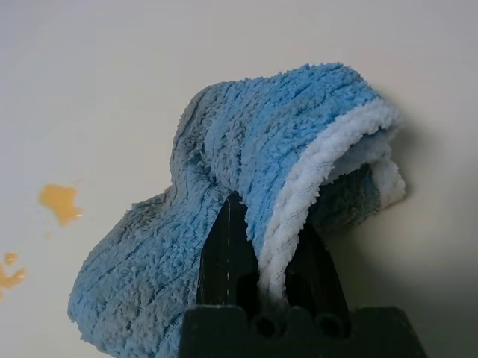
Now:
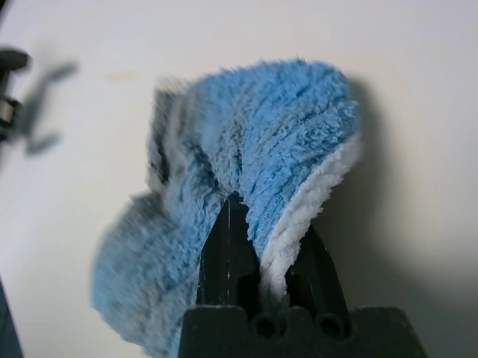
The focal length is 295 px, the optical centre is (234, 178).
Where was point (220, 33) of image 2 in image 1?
[105, 139]
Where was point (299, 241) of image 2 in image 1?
on the gripper
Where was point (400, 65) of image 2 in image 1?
hidden
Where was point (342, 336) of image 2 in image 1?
on the gripper
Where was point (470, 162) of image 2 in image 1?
hidden
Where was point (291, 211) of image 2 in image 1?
moved
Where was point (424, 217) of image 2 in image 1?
hidden
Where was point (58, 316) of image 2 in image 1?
out of view
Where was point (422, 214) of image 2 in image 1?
hidden
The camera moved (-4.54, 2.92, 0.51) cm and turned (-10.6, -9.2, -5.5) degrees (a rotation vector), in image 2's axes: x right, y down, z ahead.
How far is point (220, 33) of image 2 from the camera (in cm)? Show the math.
In image 1: (105, 139)
Lens distortion: small
Corrected for the turn = (105, 139) rotated by (10.6, 9.2, 5.5) degrees = (161, 75)
Disparity in x = 161 - 220 = -59 px
Pixels from centre = 161 - 234 = -73 px
Depth = (focal length * move right - pixels from centre * move ahead) / disparity = (295 * (-4.54) - (-73) * 0.51) / (-59) = (-1339.3 - (-37.23)) / (-59) = -1302.07 / (-59) = 22.1 cm
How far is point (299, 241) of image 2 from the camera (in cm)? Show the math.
In image 1: it moves with the camera, so can't triangulate
Depth ~ 9.0 cm
